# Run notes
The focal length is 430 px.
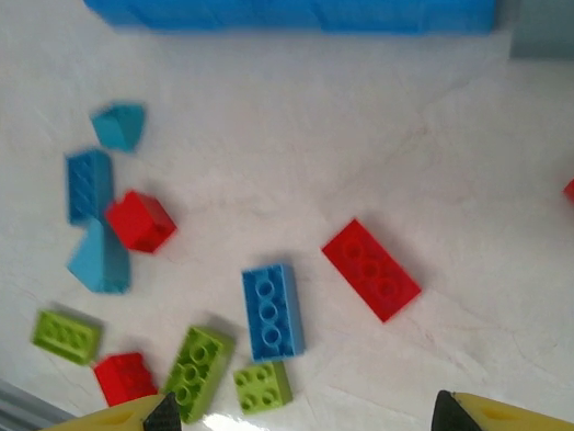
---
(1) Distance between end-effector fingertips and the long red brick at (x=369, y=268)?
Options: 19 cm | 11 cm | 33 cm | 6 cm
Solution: 19 cm
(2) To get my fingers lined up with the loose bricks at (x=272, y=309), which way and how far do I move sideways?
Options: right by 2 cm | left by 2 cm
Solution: left by 2 cm
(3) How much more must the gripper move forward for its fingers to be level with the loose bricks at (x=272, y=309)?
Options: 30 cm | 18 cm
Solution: 18 cm
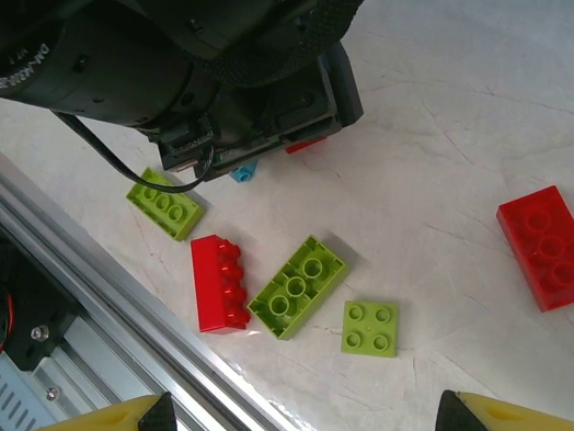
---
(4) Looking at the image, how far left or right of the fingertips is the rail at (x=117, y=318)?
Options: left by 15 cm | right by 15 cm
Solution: left by 15 cm
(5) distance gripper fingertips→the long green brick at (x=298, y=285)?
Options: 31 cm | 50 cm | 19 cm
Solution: 19 cm
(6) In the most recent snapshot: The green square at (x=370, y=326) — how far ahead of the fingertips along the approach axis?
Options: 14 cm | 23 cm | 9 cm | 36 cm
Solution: 14 cm
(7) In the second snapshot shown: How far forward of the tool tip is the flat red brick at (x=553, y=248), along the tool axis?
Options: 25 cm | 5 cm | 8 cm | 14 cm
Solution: 14 cm
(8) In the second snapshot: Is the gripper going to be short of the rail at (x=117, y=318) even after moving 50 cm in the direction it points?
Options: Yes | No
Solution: No
